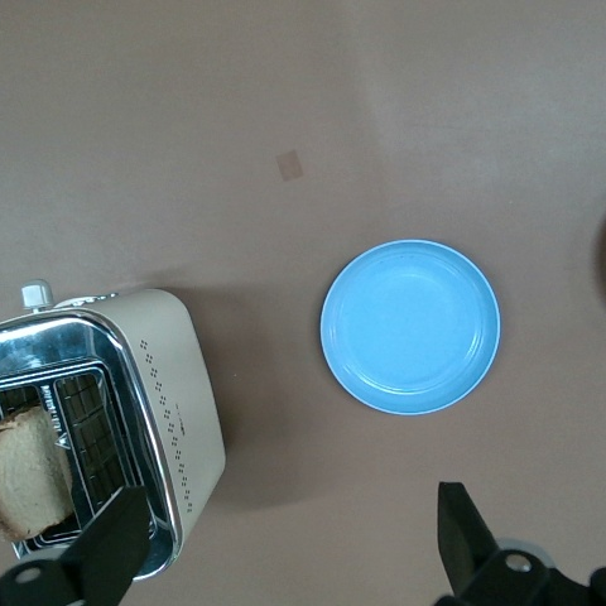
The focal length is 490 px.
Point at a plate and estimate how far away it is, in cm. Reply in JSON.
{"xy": [412, 314], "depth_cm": 55.4}
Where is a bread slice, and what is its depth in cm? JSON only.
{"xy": [18, 474], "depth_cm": 38.8}
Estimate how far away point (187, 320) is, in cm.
54.5
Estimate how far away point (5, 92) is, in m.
0.54
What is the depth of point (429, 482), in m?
0.59
